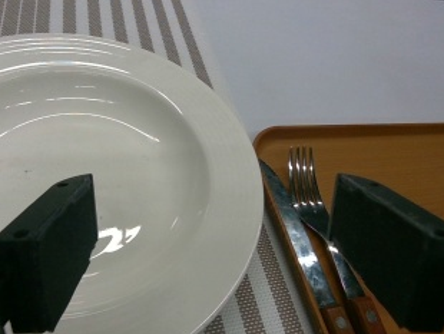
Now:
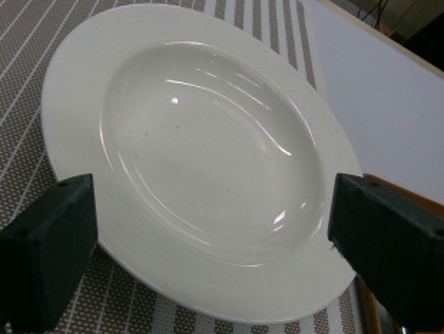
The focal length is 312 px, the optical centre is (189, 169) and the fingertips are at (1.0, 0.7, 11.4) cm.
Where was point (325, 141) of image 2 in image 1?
[201, 116]
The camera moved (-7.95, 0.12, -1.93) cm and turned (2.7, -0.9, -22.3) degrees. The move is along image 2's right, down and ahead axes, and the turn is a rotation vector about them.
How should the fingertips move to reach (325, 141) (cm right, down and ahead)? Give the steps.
Match in image 1: (201, 116)
Lens distortion: small
With the camera's turn undone = (201, 116) rotated by (-2.7, 0.9, 22.3) degrees = (222, 140)
Shift in x = 222 - 325 = -103 px
Pixels from centre = 222 - 189 = 33 px
Depth = (focal length × move right - pixels from centre × move ahead) / shift = (312 × (-7.95) - 33 × (-1.93)) / (-103) = (-2480.4 - (-63.69)) / (-103) = -2416.71 / (-103) = 23.5 cm
Right of the camera ≈ 10.4 cm
Down from the camera ≈ -2.1 cm
From the fingertips = (right, down, depth) - fingertips = (10.4, -2.1, 23.5) - (1.0, 0.7, 11.4) = (9.4, -2.8, 12.1) cm
Between the fingers? no
